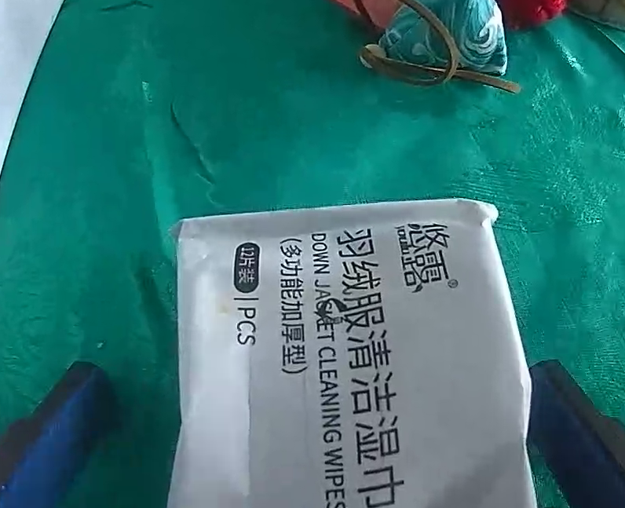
I'd like to know the distance between the spot at pixel (370, 327) and the green tablecloth near (581, 176). It may not be in the frame, in which case answer "null".
~0.102 meters

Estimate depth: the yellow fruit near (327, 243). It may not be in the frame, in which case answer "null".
null

Need depth of the spot at pixel (356, 316) from the camera.
~0.098 meters

If I'm looking through this camera, how far away is the spot at pixel (569, 340)?
~0.116 meters

